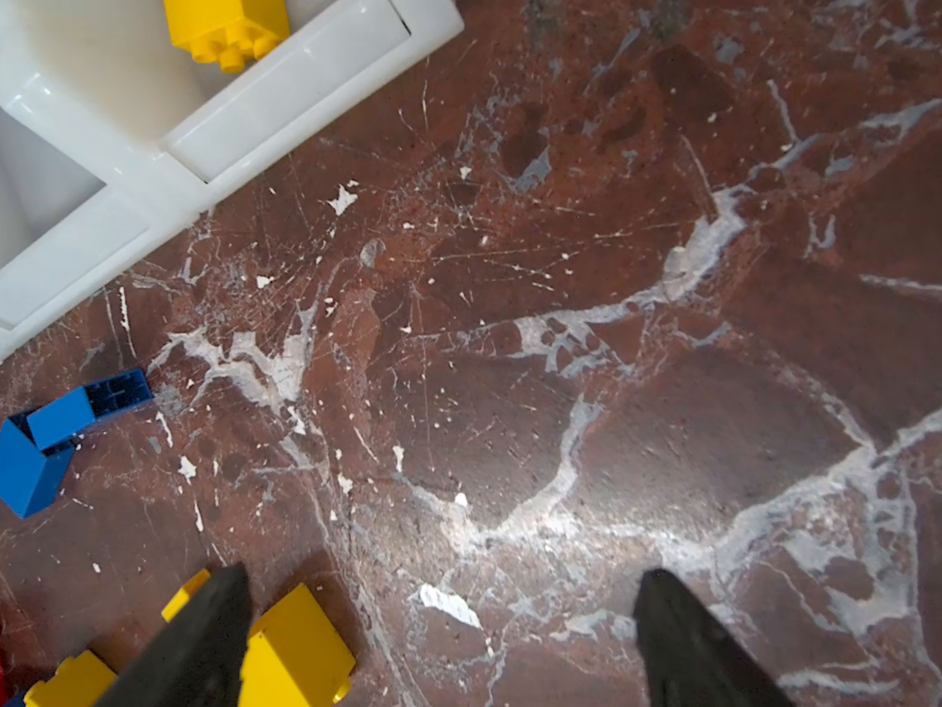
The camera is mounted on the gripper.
In a vertically flipped version of this photo, is the blue lego at (121, 391) on the left or right?
A: left
B: right
Answer:
A
To grab the yellow brick at (61, 699), should the gripper head left or right in the camera's view?
A: right
B: left
Answer:
B
If the picture were mirrored top-to-bottom, would the yellow brick at (61, 699) then sit nearer the top edge than the blue lego at (121, 391)?
A: no
B: yes
Answer:
B
